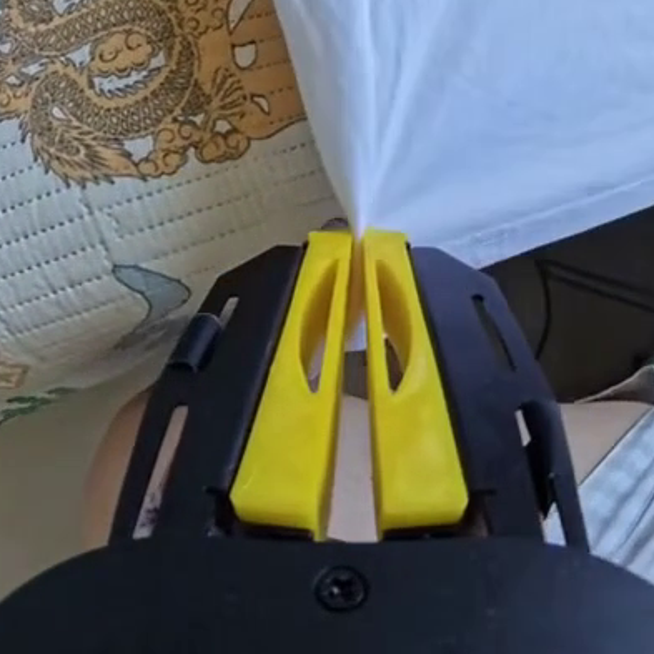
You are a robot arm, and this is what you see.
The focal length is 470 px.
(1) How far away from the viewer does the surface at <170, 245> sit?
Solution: I'd say 19.7 cm.
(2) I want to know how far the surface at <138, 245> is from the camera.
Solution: That's 19.4 cm.
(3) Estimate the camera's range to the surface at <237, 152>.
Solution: Somewhere near 19.7 cm.
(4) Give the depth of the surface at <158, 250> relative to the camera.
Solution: About 19.7 cm from the camera.
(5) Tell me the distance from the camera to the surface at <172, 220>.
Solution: Looks like 19.5 cm.
